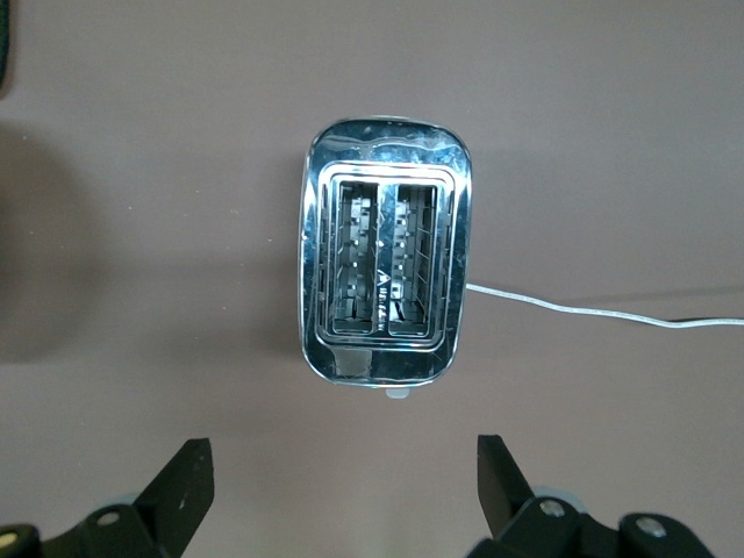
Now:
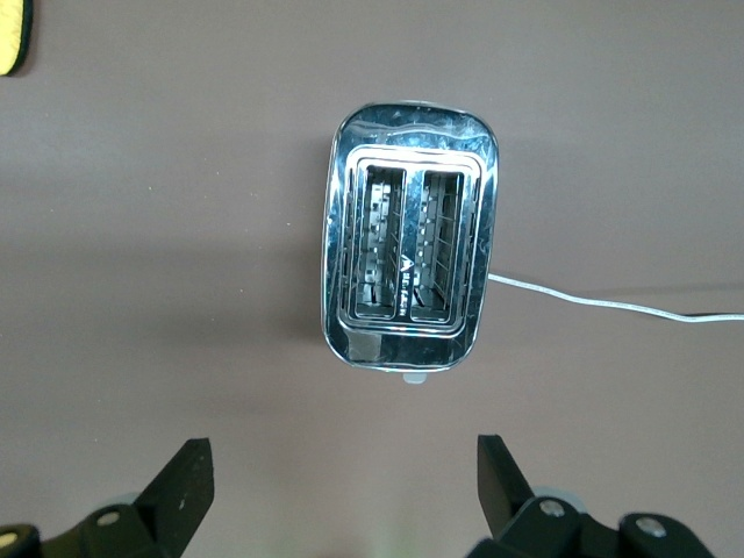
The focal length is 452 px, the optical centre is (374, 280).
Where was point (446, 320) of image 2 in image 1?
[425, 334]
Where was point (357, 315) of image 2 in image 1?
[335, 331]
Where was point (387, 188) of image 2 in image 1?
[366, 202]
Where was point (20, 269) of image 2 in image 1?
out of view
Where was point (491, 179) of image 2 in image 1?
[464, 191]
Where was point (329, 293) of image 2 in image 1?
[307, 310]
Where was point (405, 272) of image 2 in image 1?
[381, 287]
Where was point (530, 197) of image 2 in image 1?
[511, 206]
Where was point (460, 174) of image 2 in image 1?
[434, 187]
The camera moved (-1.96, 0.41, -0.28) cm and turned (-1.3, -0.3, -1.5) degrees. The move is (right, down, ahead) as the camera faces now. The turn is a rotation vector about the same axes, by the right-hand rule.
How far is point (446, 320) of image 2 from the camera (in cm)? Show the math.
Same point in image 1: (425, 334)
Lens distortion: small
Corrected for the turn = (425, 334) rotated by (1.3, 0.3, 1.5) degrees = (426, 325)
Parallax in x = 426 - 446 = -20 px
Pixels from centre = 426 - 374 = 52 px
Depth = (focal length * move right - pixels from centre * move ahead) / parallax = (452 * (-1.96) - 52 * (-0.28)) / (-20) = (-885.92 - (-14.56)) / (-20) = -871.36 / (-20) = 43.6 cm
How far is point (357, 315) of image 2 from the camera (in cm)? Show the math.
Same point in image 1: (335, 331)
Lens distortion: small
Corrected for the turn = (335, 331) rotated by (1.3, 0.3, 1.5) degrees = (336, 320)
Parallax in x = 336 - 357 = -21 px
Pixels from centre = 336 - 374 = -38 px
Depth = (focal length * move right - pixels from centre * move ahead) / parallax = (452 * (-1.96) - (-38) * (-0.28)) / (-21) = (-885.92 - 10.64) / (-21) = -896.56 / (-21) = 42.7 cm
